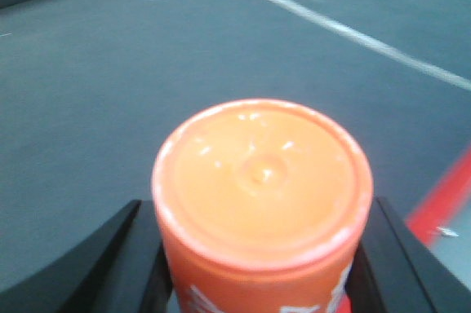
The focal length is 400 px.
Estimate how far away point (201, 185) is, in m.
0.091
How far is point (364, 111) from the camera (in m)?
0.612
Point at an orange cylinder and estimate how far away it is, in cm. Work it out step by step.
Location: (262, 182)
Edge pixels: (156, 211), (367, 211)
Size in the image = 367 - 156 = 211 px
Physical size ≈ 4.5 cm
Depth = focal length × physical size / size in the image = 400 × 4.5 / 211 = 8.5 cm
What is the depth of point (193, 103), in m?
0.637
